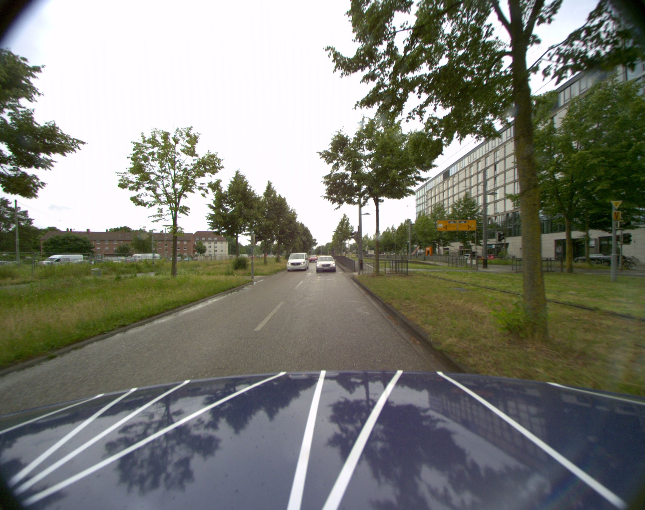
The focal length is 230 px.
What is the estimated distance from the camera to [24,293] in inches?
367

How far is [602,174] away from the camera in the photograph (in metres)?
10.6

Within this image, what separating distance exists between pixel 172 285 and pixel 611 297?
17417mm

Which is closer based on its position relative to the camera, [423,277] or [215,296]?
[215,296]

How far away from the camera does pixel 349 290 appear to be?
1046 centimetres

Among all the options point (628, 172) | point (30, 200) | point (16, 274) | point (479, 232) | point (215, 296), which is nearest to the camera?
point (30, 200)

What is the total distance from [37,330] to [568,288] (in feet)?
53.6

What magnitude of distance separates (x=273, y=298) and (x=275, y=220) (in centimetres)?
2414

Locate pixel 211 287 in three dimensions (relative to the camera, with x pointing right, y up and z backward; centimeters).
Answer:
(-542, -145, -1094)

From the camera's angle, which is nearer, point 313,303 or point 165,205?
point 313,303

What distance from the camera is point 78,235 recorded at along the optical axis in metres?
79.1

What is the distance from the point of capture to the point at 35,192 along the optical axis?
5.83 meters

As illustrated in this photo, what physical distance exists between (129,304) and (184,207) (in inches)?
373

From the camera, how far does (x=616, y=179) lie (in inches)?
418

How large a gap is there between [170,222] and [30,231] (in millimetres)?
81600

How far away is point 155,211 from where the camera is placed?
1400 cm

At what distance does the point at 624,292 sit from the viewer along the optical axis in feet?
26.7

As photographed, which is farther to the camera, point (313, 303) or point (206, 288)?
point (206, 288)

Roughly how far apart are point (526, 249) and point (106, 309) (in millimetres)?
10301

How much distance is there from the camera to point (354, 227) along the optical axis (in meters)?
32.5

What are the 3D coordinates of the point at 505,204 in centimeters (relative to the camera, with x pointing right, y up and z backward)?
(3957, 1148, -4936)

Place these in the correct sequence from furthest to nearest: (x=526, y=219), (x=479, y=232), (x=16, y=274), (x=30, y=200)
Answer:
(x=479, y=232)
(x=16, y=274)
(x=30, y=200)
(x=526, y=219)

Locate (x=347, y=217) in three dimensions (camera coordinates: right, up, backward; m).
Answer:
(3.37, 5.76, -32.69)
